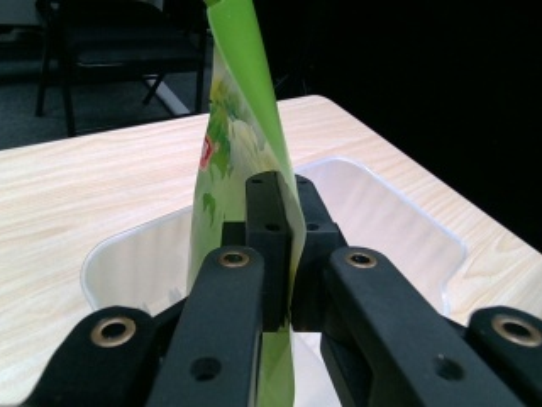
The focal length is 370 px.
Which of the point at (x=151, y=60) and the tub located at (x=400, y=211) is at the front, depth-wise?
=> tub located at (x=400, y=211)
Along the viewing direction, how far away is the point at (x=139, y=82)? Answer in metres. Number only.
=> 1.686
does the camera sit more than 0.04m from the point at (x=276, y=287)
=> yes
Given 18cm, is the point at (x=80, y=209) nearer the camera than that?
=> no
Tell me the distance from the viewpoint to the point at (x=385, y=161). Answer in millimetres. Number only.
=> 519
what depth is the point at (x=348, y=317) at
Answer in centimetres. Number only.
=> 6.9
